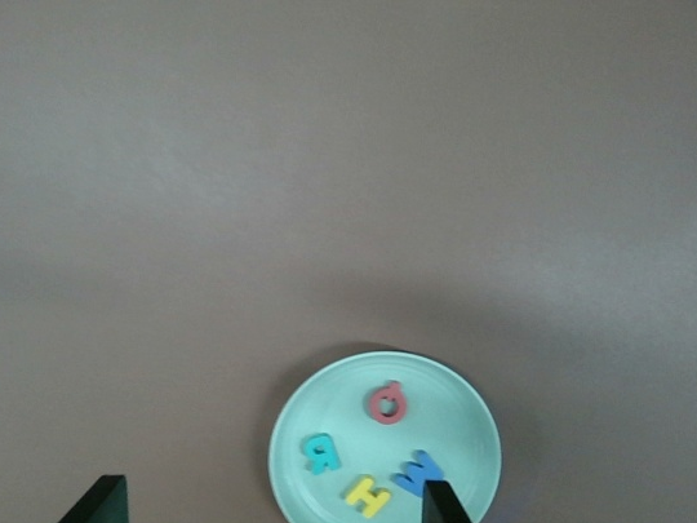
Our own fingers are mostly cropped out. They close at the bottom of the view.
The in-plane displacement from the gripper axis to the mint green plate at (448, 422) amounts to 135 mm to the right and 58 mm down.
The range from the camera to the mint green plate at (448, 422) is 445 mm.
